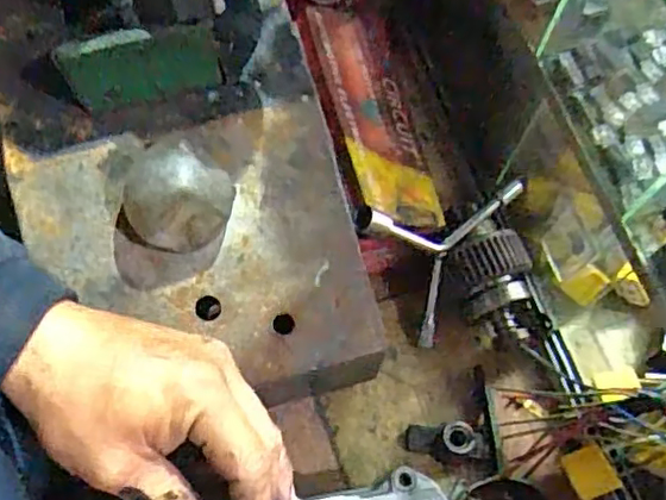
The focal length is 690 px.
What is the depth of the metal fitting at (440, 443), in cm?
43.9
